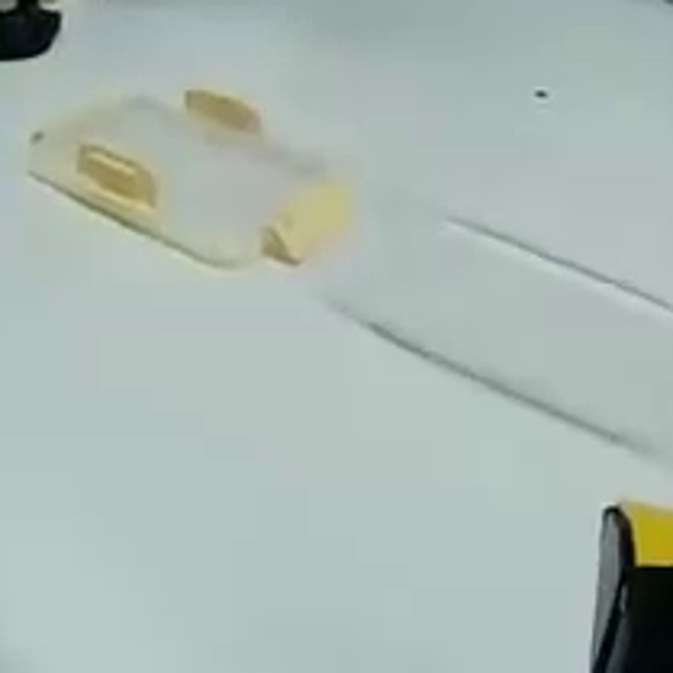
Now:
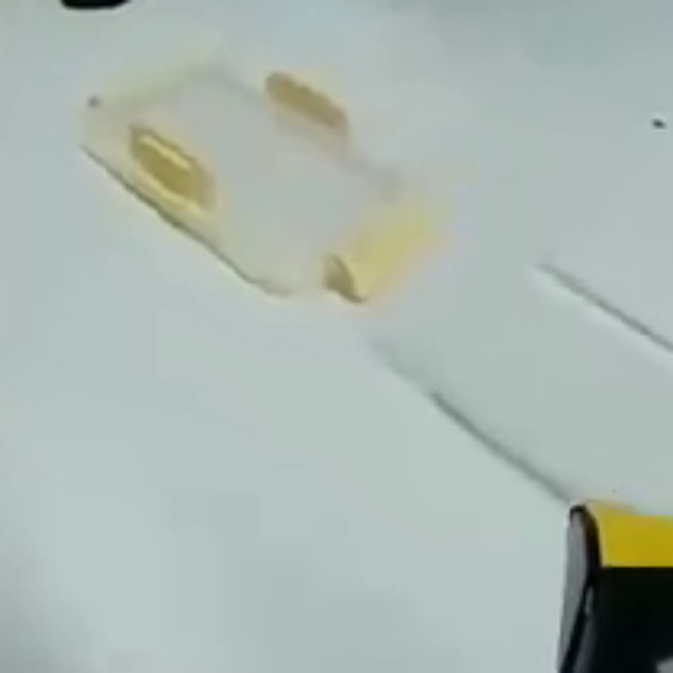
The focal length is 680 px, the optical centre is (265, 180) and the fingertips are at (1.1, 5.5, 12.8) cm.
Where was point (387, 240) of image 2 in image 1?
[314, 212]
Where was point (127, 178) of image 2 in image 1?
[76, 192]
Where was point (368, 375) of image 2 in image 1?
[317, 323]
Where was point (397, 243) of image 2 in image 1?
[324, 213]
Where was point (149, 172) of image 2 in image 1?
[98, 182]
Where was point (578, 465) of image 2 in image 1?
[513, 365]
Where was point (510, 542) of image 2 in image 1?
[462, 442]
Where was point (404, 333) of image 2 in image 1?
[341, 284]
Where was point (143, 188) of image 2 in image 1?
[93, 198]
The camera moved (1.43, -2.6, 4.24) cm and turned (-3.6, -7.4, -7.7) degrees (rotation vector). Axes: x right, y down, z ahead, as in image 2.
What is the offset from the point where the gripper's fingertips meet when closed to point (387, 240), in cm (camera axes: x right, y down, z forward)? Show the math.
Match in image 1: (314, 212)
Lens distortion: small
With the camera's turn undone = (314, 212) rotated by (3.6, 7.4, 7.7) degrees = (401, 182)
Parallax in y = 182 - 240 = -58 px
Pixels from centre = 182 - 180 = 2 px
Depth = (focal length × move down - pixels from centre × move ahead) / parallax = (680 × (-2.6) - 2 × 4.24) / (-58) = (-1768 - 8.48) / (-58) = -1776.48 / (-58) = 30.6 cm
Right of the camera = (x - centre x) × depth / focal length = (387 - 265) × 30.6 / 680 = 5.5 cm
Down from the camera = (y - centre y) × depth / focal length = (240 - 180) × 30.6 / 680 = 2.7 cm
Offset = (right, down, depth) - fingertips = (5.5, 2.7, 30.6) - (1.1, 5.5, 12.8) = (4.4, -2.8, 17.8) cm
If I closed now, would that point be between the fingertips? no
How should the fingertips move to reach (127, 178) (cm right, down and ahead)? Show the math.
Match in image 1: (76, 192)
Lens distortion: small
With the camera's turn undone = (76, 192) rotated by (3.6, 7.4, 7.7) degrees = (170, 131)
Parallax in y = 131 - 178 = -47 px
Pixels from centre = 131 - 180 = -49 px
Depth = (focal length × move down - pixels from centre × move ahead) / parallax = (680 × (-2.6) - (-49) × 4.24) / (-47) = (-1768 - (-207.76)) / (-47) = -1560.24 / (-47) = 33.2 cm
Right of the camera ≈ -6.9 cm
Down from the camera ≈ -0.1 cm
Offset = (right, down, depth) - fingertips = (-6.9, -0.1, 33.2) - (1.1, 5.5, 12.8) = (-8.0, -5.6, 20.4) cm
If I closed now, would that point be between the fingertips? no
